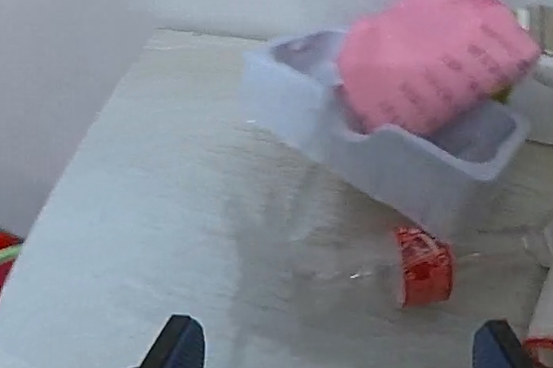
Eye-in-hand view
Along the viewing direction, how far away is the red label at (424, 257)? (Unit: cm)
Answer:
About 16.1 centimetres.
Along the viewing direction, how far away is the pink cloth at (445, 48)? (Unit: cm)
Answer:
About 18.2 centimetres.
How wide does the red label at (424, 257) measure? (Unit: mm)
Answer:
About 18 millimetres.
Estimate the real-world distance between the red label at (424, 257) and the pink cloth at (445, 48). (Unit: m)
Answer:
About 0.082 metres.
